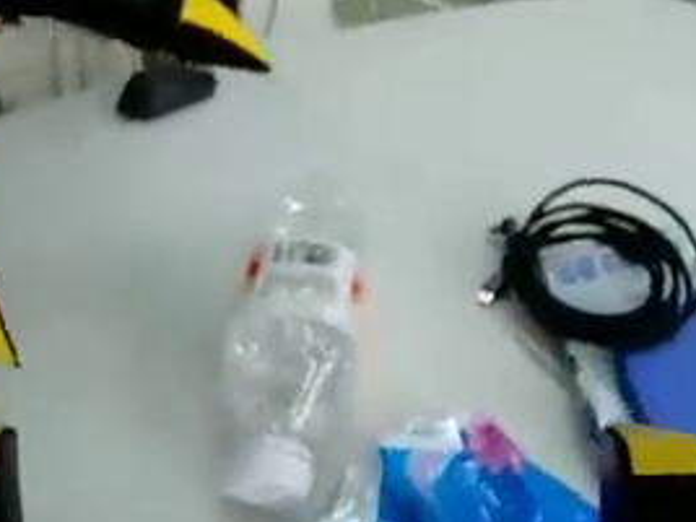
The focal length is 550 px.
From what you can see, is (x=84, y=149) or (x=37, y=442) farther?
(x=84, y=149)

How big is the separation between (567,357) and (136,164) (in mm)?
332

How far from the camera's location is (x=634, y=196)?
364mm

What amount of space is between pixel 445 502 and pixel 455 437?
0.093ft

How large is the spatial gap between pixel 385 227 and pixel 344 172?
68 millimetres

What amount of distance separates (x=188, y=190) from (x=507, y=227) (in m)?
0.216

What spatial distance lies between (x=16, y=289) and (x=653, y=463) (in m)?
0.330

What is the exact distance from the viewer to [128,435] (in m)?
0.226

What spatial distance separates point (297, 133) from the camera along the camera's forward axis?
1.423ft

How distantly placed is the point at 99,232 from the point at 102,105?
0.216 metres

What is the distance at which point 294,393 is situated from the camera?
8.12 inches

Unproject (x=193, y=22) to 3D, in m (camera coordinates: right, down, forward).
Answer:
(-0.062, -0.096, 0.201)

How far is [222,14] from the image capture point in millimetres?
211

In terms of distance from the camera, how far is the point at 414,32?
629 mm

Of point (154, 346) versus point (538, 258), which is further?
point (538, 258)

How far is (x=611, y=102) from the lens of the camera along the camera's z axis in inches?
18.98

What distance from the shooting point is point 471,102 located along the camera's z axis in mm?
478

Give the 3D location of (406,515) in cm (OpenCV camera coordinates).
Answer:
(2.1, 8.9, 17.7)

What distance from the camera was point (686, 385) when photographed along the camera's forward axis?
22.5cm

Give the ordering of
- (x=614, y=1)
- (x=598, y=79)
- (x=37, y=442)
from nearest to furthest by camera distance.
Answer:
(x=37, y=442) → (x=598, y=79) → (x=614, y=1)

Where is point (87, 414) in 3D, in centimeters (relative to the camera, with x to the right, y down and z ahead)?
(-12.1, 7.6, 23.3)

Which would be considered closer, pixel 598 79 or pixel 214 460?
pixel 214 460

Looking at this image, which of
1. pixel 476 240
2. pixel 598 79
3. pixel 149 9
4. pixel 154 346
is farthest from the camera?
pixel 598 79
